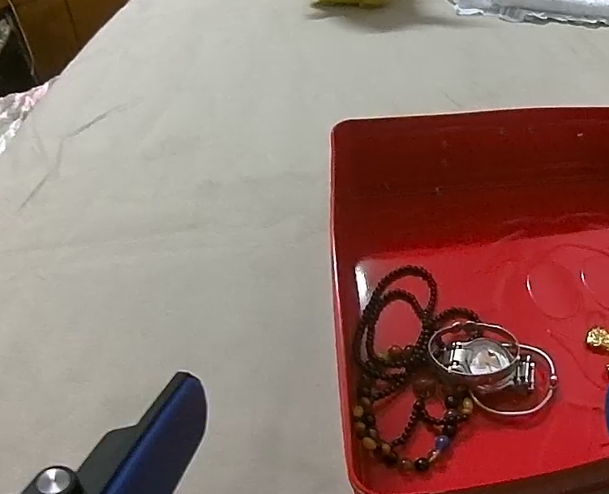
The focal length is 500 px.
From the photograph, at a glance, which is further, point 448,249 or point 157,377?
point 448,249

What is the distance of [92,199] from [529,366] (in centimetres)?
35.4

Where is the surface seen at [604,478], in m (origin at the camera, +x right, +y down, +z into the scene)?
(0.125, 0.104, 0.170)

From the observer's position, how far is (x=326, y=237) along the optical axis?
1.090ft

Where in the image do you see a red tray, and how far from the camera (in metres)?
[487, 143], 0.313 metres

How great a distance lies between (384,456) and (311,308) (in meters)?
0.101

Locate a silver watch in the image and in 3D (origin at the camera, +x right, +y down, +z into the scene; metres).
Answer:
(479,358), at (0.088, 0.058, 0.240)

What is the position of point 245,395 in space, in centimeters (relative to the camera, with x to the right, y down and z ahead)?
(-3.4, 8.1, 26.4)

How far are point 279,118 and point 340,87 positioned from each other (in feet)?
0.236

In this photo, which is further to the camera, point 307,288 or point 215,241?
point 215,241

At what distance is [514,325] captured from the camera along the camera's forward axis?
0.875ft

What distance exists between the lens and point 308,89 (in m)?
0.463

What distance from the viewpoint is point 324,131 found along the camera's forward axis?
0.412 metres

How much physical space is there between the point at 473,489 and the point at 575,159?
25.9 centimetres

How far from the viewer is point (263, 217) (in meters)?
0.354

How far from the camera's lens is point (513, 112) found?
0.295 meters

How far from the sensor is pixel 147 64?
0.558 meters

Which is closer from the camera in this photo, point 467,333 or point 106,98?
point 467,333

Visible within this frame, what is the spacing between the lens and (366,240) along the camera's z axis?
325 mm

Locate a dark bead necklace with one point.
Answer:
(398, 321)
